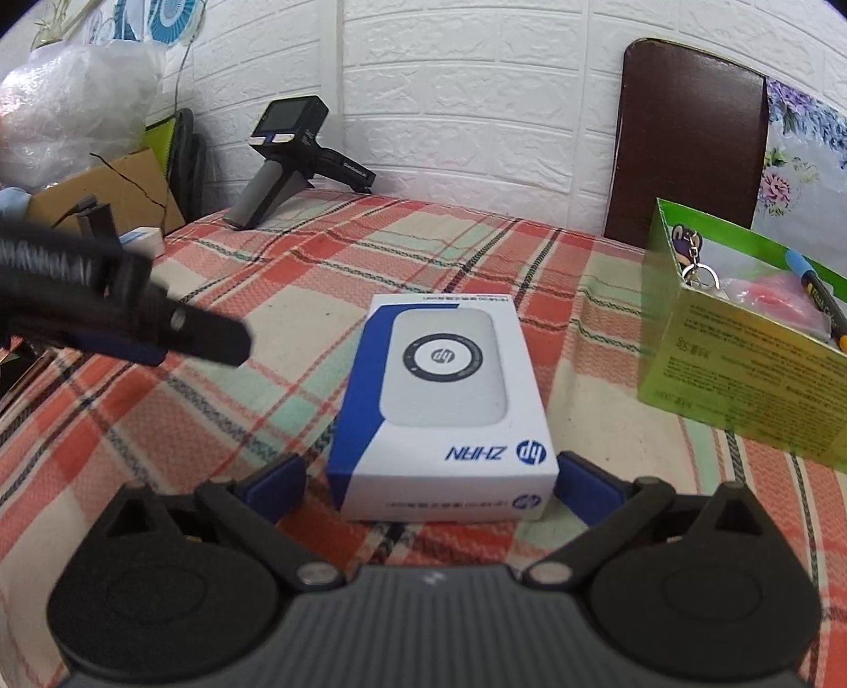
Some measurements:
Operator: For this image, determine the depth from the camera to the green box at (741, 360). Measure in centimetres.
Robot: 14.2 centimetres.
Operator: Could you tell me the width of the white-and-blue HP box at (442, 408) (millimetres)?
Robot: 73 millimetres.
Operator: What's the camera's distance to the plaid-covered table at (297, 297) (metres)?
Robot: 0.259 metres.
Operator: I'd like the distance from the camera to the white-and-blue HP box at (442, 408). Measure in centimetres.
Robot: 13.9 centimetres.
